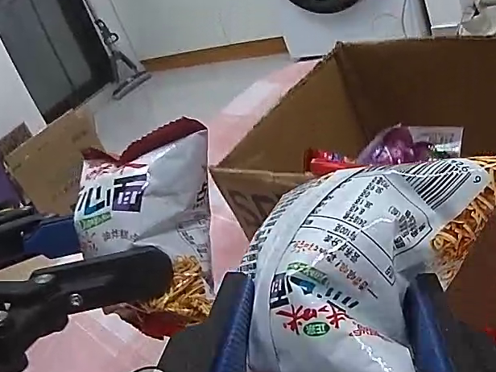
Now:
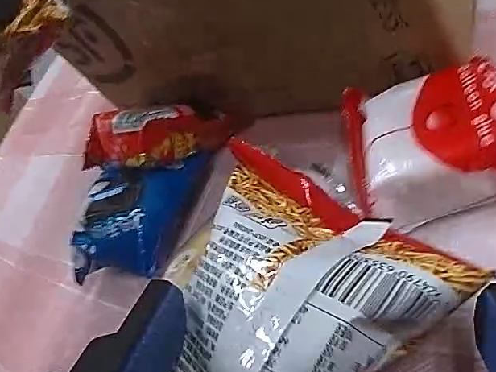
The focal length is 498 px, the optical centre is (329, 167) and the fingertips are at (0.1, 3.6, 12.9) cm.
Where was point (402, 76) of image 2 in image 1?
out of view
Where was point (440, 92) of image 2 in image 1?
out of view
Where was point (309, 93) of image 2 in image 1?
[463, 318]
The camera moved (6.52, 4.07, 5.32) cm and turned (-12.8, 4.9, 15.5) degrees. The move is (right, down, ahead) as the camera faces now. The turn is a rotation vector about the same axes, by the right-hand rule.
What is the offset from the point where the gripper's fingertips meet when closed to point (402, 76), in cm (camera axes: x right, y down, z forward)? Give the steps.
Match in image 1: out of view, so can't triangulate
Depth ≈ 18.9 cm
Right of the camera = (x - centre x) * depth / focal length = (402 - 329) * 18.9 / 498 = 2.8 cm
Down from the camera = (y - centre y) * depth / focal length = (76 - 167) * 18.9 / 498 = -3.5 cm
From the fingertips = (right, down, depth) - fingertips = (2.8, -3.5, 18.9) - (0.1, 3.6, 12.9) = (2.7, -7.1, 6.0) cm
Between the fingers? no
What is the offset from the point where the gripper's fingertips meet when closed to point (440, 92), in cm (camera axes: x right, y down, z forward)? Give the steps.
Match in image 1: out of view, so can't triangulate
Depth ≈ 16.8 cm
Right of the camera = (x - centre x) * depth / focal length = (440 - 329) * 16.8 / 498 = 3.7 cm
Down from the camera = (y - centre y) * depth / focal length = (92 - 167) * 16.8 / 498 = -2.5 cm
From the fingertips = (right, down, depth) - fingertips = (3.7, -2.5, 16.8) - (0.1, 3.6, 12.9) = (3.6, -6.1, 3.9) cm
Between the fingers? no
